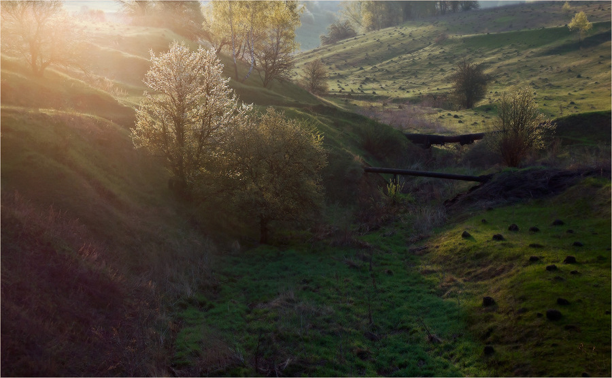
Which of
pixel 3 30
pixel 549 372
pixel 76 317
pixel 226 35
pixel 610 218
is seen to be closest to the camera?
pixel 549 372

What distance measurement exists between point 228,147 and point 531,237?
1320 cm

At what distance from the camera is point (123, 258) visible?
14453 mm

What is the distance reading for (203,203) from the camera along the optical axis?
20.4 meters

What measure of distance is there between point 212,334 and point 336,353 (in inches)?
135

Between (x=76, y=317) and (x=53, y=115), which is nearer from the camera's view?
(x=76, y=317)

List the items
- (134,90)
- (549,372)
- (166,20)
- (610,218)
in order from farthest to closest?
(166,20) > (134,90) > (610,218) > (549,372)

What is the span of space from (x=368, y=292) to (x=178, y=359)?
23.1ft

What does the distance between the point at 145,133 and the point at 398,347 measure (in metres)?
15.0

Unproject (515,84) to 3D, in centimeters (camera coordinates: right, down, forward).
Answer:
(3302, -1649, 6638)

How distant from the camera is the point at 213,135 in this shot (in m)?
20.2

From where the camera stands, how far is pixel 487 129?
3284 centimetres

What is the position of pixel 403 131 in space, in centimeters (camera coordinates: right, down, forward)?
(982, -575, 4244)

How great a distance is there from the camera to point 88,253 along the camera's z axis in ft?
43.3

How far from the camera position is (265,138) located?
1945 centimetres

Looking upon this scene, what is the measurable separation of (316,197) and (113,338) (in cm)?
1139

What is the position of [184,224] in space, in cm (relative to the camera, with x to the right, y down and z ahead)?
(-544, 158, 1889)

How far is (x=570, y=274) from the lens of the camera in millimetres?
12227

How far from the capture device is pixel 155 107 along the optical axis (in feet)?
64.5

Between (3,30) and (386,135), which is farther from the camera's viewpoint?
(386,135)

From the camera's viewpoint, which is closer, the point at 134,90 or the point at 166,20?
the point at 134,90

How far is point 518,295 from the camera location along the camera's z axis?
11969 mm

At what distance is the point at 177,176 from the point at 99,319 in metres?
10.7
